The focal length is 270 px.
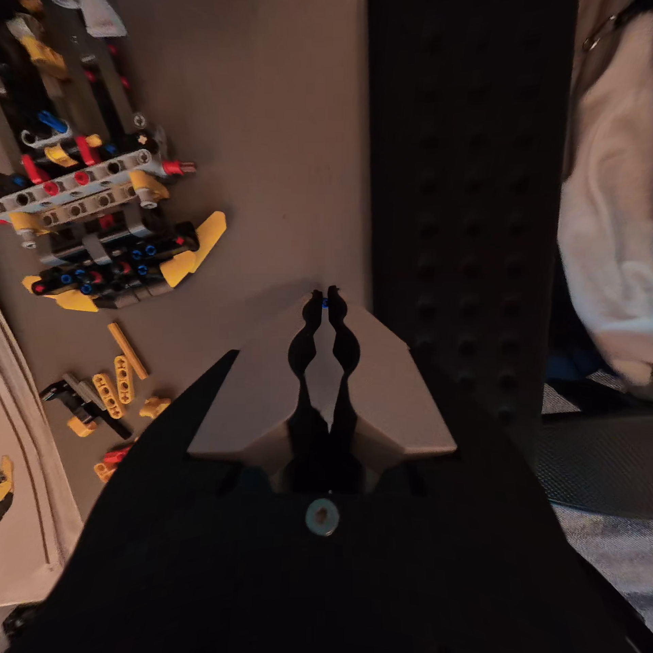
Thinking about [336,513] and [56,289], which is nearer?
[336,513]

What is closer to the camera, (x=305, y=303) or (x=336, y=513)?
(x=336, y=513)

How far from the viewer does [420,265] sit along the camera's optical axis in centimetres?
14.8

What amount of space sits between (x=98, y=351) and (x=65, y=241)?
6.9 cm

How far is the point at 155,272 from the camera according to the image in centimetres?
15.2

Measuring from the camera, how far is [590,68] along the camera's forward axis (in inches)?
6.24

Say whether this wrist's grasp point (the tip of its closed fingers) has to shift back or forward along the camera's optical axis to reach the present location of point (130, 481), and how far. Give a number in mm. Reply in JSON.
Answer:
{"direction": "back", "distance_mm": 94}

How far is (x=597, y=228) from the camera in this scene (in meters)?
0.19

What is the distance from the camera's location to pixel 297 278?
6.68 inches

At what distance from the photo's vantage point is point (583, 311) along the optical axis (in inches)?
8.52

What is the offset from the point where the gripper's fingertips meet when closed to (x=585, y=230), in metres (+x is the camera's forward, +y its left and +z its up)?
(0.037, -0.179, 0.052)

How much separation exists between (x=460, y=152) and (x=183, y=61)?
0.515ft

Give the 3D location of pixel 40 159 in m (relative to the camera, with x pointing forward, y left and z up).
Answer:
(0.133, 0.139, 0.081)

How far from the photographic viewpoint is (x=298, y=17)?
0.15 m

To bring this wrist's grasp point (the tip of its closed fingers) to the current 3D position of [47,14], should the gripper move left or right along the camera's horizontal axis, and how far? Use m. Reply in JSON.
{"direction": "left", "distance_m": 0.142}

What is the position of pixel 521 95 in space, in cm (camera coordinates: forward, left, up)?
(13.4, -9.6, 11.3)

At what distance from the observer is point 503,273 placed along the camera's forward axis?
14.8cm

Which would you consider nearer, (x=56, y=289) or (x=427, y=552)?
(x=427, y=552)

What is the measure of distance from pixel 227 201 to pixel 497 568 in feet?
0.60

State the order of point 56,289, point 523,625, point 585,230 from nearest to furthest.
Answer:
point 523,625 < point 56,289 < point 585,230

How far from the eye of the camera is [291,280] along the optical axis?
17.0 cm

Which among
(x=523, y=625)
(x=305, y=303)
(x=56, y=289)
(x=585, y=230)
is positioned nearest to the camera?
(x=523, y=625)

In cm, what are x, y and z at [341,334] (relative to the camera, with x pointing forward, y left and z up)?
(10.9, -0.6, -0.3)

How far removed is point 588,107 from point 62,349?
1.146 ft

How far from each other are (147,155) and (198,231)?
0.04 metres

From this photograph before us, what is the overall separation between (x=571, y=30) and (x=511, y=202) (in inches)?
3.12

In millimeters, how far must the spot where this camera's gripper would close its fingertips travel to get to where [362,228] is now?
51
